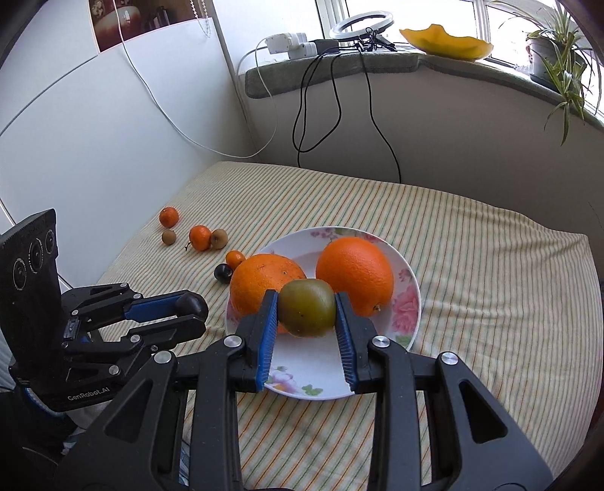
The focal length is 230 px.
The spot at (173, 359) has a depth from the camera of 0.063 m.
The distance between the lens and the spot at (201, 76) is 0.420 m.
Seen from the camera, the spot at (215, 382) lies at a depth of 0.056 m.
The distance separating the spot at (264, 347) and the spot at (201, 76) is roughly 0.595 m.
The spot at (263, 186) lies at roughly 0.402 m from the camera.
Straight-line distance, the spot at (263, 186) to the spot at (215, 382): 0.374 m.
Of the spot at (264, 347) and the spot at (342, 167), the more distant from the viewpoint is the spot at (342, 167).
Seen from the camera, the spot at (436, 270) lies at a depth of 0.219 m.
